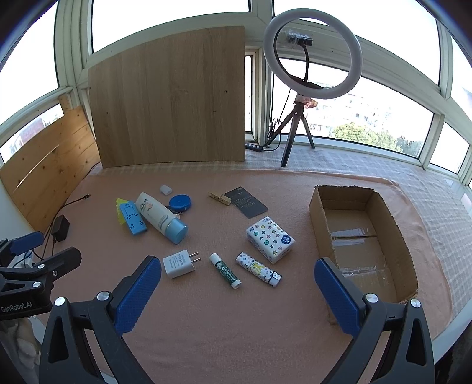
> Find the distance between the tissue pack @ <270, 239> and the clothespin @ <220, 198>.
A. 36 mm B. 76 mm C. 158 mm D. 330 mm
C
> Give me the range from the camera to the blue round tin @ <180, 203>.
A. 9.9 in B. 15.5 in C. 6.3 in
B
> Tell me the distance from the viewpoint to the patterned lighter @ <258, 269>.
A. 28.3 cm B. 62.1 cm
A
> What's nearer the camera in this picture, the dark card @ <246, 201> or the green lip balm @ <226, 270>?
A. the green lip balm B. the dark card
A
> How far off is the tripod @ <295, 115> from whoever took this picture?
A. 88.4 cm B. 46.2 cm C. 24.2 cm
B
